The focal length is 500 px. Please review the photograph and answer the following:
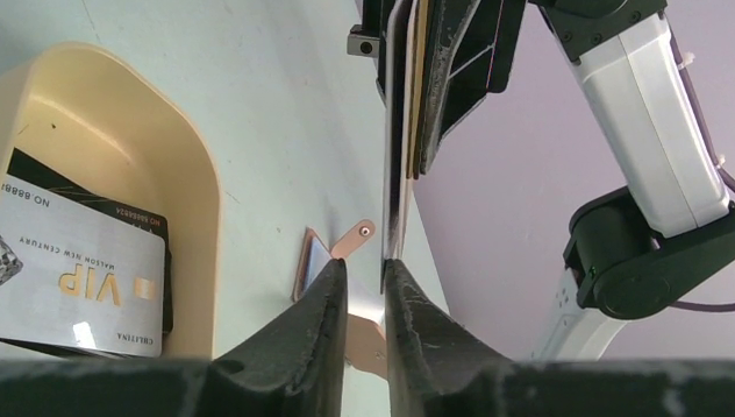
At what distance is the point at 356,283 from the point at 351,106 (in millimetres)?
272

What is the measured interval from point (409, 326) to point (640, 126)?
0.30 m

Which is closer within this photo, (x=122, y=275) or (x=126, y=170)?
(x=122, y=275)

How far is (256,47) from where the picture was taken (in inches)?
17.47

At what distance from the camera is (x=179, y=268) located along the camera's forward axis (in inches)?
9.12

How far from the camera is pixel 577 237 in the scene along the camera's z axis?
446 millimetres

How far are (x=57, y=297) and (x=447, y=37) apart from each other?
0.533 ft

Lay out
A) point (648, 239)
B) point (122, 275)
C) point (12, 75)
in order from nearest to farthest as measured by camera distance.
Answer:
1. point (12, 75)
2. point (122, 275)
3. point (648, 239)

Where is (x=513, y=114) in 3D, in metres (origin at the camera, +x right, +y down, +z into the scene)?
(0.258, -0.166, 0.881)

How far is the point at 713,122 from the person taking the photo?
788mm

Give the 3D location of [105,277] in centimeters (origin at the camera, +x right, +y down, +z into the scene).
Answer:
(-10.2, 2.7, 19.3)

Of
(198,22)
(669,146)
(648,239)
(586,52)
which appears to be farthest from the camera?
(648,239)

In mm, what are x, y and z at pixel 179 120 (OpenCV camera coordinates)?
(-88, -41, 235)

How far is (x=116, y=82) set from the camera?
21.2 centimetres

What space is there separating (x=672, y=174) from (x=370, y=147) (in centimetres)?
42.3

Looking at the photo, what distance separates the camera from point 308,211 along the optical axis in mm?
446

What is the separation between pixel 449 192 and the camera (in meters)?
0.93

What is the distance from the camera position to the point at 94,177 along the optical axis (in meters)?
0.23

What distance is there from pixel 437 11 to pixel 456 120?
49 mm

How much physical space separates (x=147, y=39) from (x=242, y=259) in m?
0.15

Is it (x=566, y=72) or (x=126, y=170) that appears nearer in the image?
(x=126, y=170)

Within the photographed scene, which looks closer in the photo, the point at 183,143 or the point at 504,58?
the point at 504,58

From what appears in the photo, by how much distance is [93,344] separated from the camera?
17.9 cm
